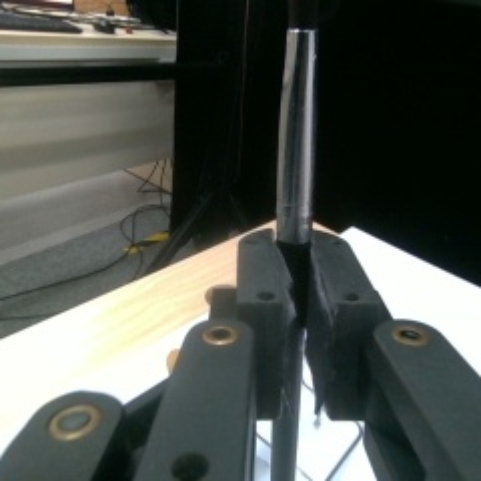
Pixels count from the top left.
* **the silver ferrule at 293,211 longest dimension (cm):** 4.4
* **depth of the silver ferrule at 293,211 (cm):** 9.6
